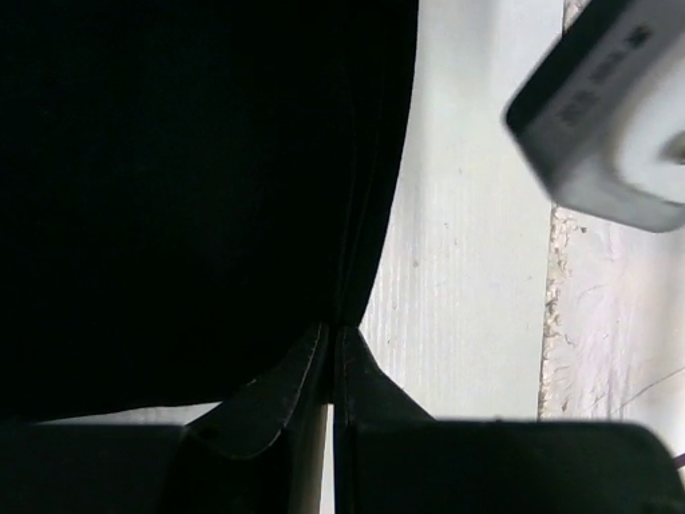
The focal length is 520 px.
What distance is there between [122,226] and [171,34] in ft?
0.188

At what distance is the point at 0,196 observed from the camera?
0.134 metres

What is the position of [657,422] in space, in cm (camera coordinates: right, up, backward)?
(26.6, -14.0, -42.7)

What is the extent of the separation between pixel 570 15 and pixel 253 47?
0.650ft

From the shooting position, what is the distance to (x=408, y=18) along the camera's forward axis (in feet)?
0.630

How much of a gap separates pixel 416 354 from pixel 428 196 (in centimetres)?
7.0

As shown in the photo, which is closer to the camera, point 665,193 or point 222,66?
point 665,193

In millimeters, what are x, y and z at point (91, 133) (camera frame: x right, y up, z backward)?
(-68, 34, -144)

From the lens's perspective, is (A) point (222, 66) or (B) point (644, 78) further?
(A) point (222, 66)

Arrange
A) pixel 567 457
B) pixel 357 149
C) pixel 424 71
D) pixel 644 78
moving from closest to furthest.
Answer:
pixel 567 457
pixel 644 78
pixel 357 149
pixel 424 71

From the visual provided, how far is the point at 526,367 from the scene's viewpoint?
28.9cm

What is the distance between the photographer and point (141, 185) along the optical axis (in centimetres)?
15.3

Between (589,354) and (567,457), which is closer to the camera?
(567,457)

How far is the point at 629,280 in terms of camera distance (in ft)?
1.182

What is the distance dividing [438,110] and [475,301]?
9.3 centimetres

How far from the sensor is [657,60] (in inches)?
3.48

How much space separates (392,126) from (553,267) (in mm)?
153

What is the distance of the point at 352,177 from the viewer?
18.8 cm

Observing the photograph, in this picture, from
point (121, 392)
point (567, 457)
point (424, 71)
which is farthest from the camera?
point (424, 71)

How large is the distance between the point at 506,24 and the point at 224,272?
18.1 cm

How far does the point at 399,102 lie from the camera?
194 mm

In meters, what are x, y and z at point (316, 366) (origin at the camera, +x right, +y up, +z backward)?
(-0.006, -0.024, -0.112)

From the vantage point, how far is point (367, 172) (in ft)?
0.623
